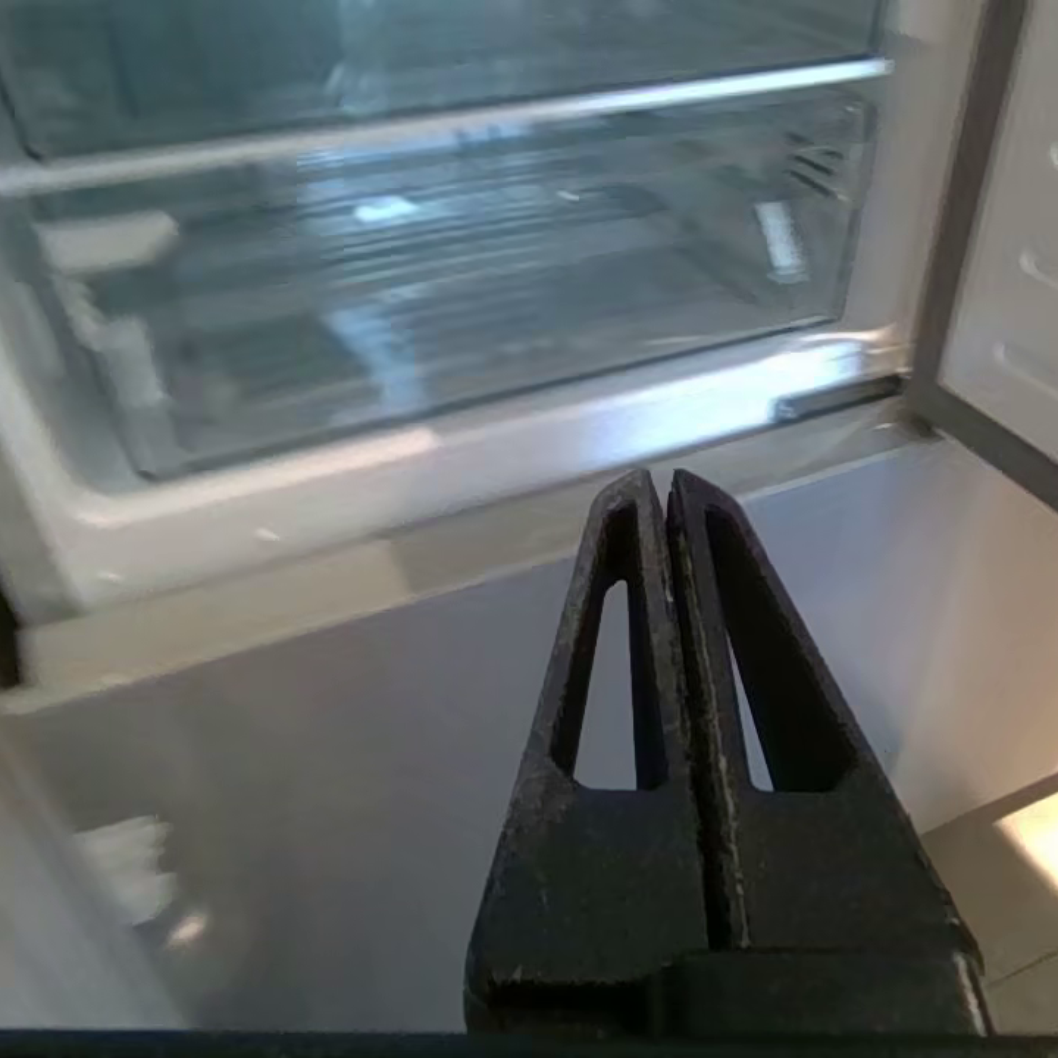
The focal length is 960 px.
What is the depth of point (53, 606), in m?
0.502
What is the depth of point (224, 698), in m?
0.498
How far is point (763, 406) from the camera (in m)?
0.621
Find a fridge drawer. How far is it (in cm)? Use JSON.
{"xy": [315, 296], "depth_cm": 48.7}
